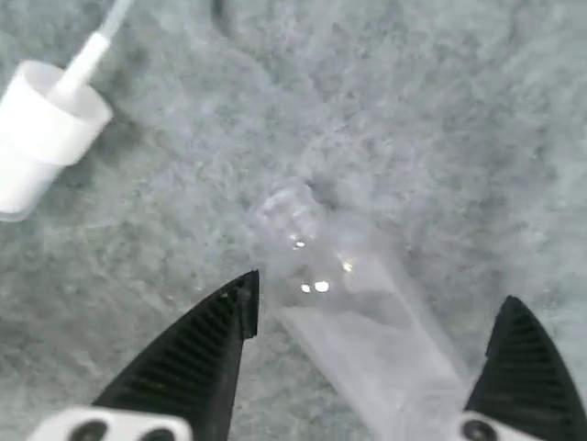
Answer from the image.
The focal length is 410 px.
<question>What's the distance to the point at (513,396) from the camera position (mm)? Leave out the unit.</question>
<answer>82</answer>
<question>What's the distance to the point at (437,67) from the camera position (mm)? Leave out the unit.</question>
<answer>133</answer>
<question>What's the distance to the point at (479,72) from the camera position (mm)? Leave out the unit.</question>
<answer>135</answer>
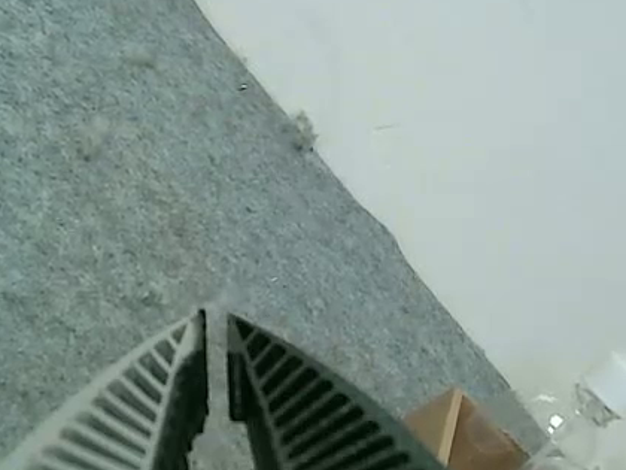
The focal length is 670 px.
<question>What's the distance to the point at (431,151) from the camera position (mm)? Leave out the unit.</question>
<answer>488</answer>
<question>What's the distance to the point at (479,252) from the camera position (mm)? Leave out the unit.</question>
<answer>487</answer>
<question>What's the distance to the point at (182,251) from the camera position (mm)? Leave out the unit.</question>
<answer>281</answer>
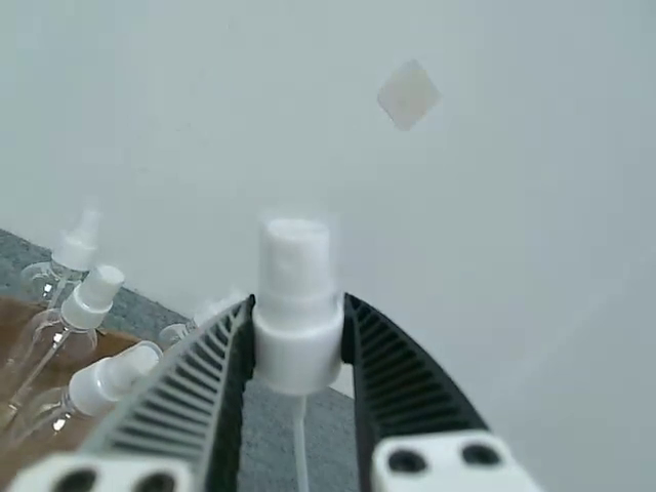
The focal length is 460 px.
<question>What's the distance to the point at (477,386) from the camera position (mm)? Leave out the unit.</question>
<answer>727</answer>
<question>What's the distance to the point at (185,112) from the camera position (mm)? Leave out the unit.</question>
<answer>443</answer>
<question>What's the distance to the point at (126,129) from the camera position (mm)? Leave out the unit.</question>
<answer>440</answer>
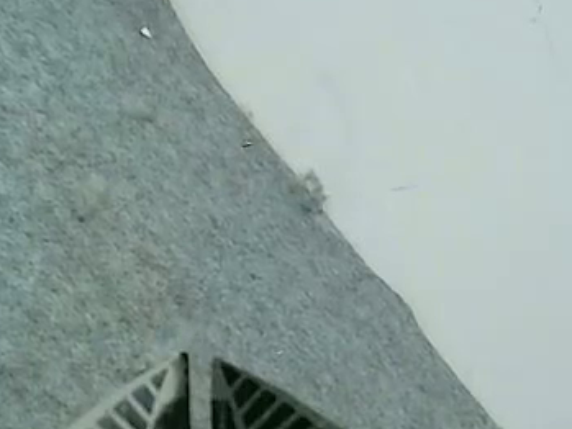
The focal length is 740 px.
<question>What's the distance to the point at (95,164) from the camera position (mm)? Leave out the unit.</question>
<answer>333</answer>
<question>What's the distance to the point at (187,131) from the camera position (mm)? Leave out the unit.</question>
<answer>415</answer>
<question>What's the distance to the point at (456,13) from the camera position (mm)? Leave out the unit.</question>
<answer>476</answer>
